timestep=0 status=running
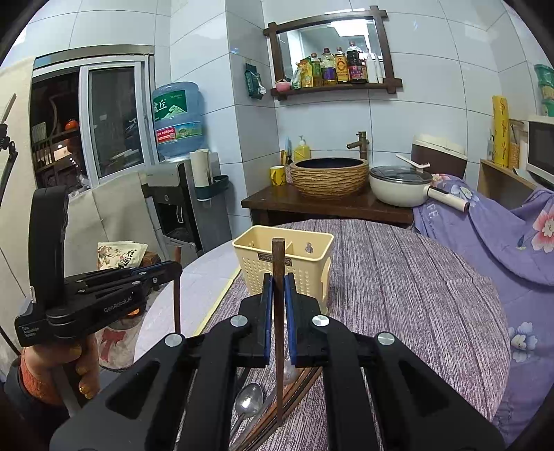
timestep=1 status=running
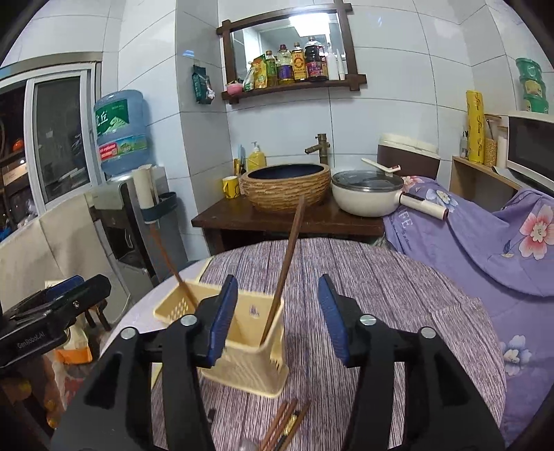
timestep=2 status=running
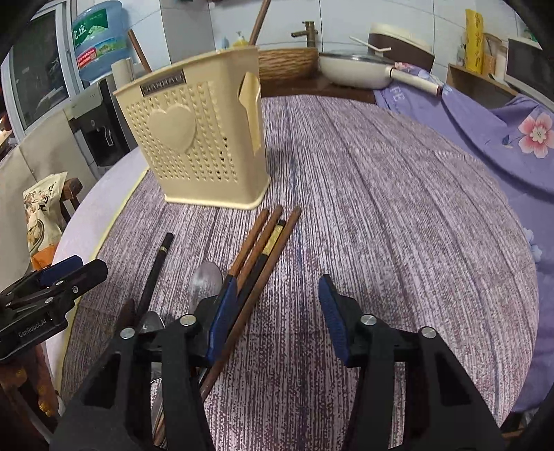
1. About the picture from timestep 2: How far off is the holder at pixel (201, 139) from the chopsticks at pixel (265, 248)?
111mm
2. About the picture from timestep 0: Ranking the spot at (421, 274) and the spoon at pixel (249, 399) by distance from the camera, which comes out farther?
the spot at (421, 274)
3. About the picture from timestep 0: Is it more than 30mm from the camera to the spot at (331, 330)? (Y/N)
Y
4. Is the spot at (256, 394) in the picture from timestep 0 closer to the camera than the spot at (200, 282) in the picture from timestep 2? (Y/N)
N
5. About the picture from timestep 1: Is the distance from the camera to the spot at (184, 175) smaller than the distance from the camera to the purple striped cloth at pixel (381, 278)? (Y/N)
N
